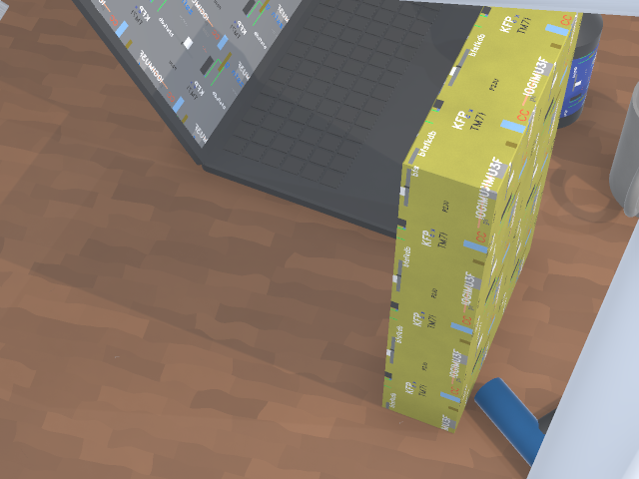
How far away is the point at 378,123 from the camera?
115.6 centimetres

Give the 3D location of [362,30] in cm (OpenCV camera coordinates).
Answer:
(4.2, -20.1, 122.7)

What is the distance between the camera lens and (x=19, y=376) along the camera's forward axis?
3.302 ft

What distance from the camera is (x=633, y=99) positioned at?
1048 millimetres

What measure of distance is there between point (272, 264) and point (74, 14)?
0.366 meters

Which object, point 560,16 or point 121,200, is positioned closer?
point 560,16

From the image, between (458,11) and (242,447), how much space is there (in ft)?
1.670

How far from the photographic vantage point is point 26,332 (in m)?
1.032

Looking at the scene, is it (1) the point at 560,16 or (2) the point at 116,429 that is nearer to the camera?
(1) the point at 560,16

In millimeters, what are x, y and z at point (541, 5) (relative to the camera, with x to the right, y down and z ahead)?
(68, -72, 392)

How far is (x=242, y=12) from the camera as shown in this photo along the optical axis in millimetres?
1175

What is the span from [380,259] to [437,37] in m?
0.264

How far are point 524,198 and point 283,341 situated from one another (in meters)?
0.242

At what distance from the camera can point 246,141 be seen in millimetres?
1142

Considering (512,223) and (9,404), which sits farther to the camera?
(9,404)

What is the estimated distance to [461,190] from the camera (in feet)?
2.483

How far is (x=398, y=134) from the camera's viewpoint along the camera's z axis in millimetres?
1148
